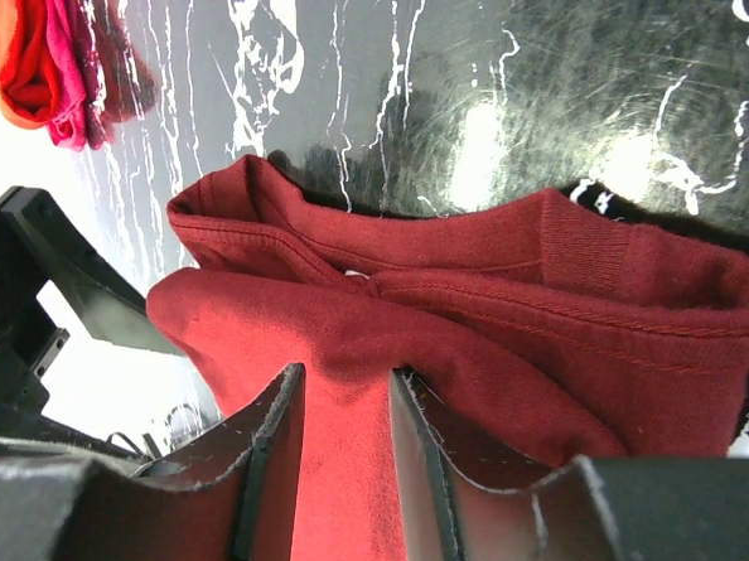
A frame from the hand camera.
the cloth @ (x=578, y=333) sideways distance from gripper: Right by 51 millimetres
